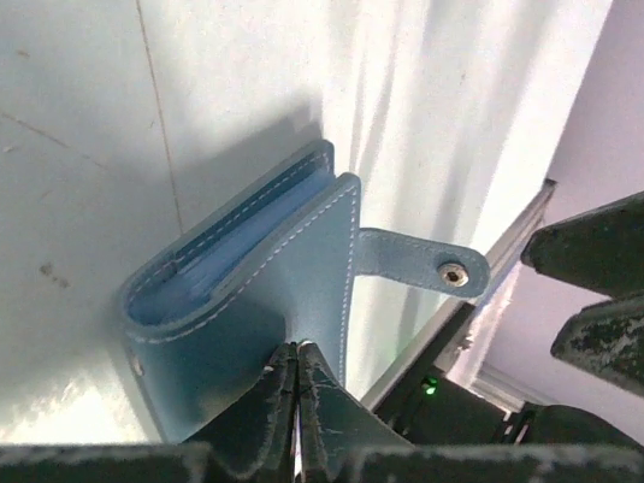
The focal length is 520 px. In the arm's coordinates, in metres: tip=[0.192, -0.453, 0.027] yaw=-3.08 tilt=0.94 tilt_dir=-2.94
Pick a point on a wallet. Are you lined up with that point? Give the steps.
Wallet: at (242, 292)
Where the gripper would land if lowered vertically: (248, 328)
Offset right in the picture ≈ -0.015 m
Offset up in the picture ≈ 0.035 m
Picture right, in the arm's axes = (cos(yaw), sin(yaw)) = (cos(-3.08), sin(-3.08)) = (-0.998, -0.062)
Picture up, in the arm's axes = (-sin(yaw), cos(yaw)) = (0.062, -0.998)
Move = offset right × picture right + offset up × picture up = -0.015 × (-0.998, -0.062) + 0.035 × (0.062, -0.998) = (0.017, -0.034) m
New position = tip + move = (0.192, -0.453) + (0.017, -0.034) = (0.209, -0.487) m
Distance to move = √(0.017² + (-0.034)²) = 0.038 m
Lined up (within 0.02 m)? 0.038 ≥ 0.02, so no
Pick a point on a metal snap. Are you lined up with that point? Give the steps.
Metal snap: at (452, 270)
Where the gripper would land if lowered vertically: (248, 328)
Offset right in the picture ≈ 0.047 m
Offset up in the picture ≈ 0.012 m
Picture right, in the arm's axes = (cos(yaw), sin(yaw)) = (cos(-3.08), sin(-3.08)) = (-0.998, -0.062)
Picture up, in the arm's axes = (-sin(yaw), cos(yaw)) = (0.062, -0.998)
Move = offset right × picture right + offset up × picture up = 0.047 × (-0.998, -0.062) + 0.012 × (0.062, -0.998) = (-0.046, -0.015) m
New position = tip + move = (0.192, -0.453) + (-0.046, -0.015) = (0.146, -0.468) m
Distance to move = √((-0.046)² + (-0.015)²) = 0.048 m
Lined up (within 0.02 m)? 0.048 ≥ 0.02, so no
